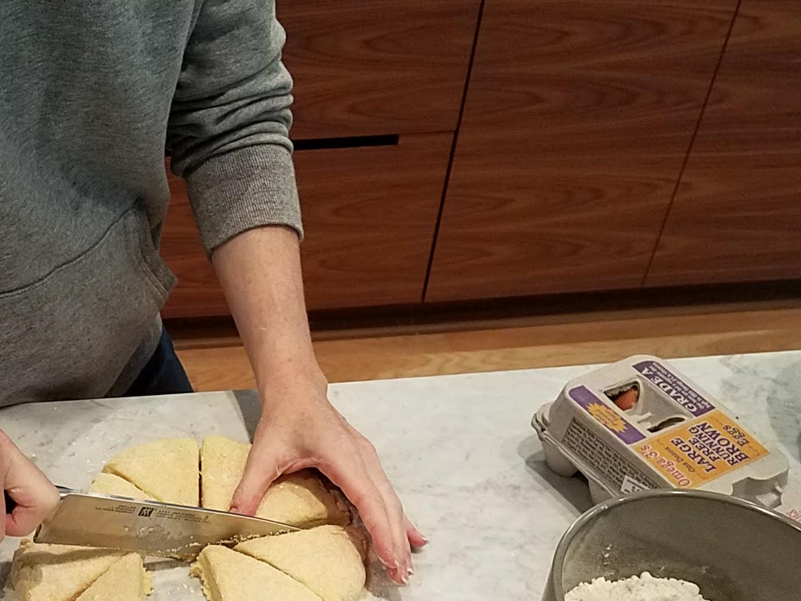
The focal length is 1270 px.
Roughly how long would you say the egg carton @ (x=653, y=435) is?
0.173m
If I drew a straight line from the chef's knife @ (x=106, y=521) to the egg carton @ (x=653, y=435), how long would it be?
0.366m
